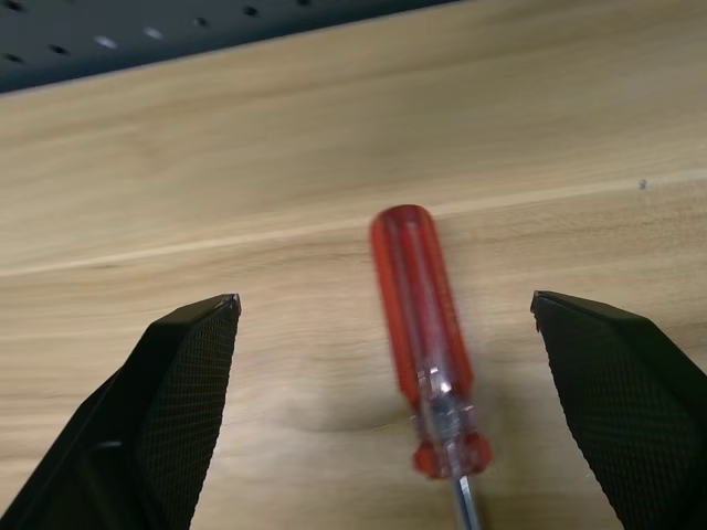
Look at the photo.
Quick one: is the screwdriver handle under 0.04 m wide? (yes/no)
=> Yes.
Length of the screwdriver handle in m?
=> 0.09 m.
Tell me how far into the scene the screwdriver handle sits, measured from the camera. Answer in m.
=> 0.14 m.
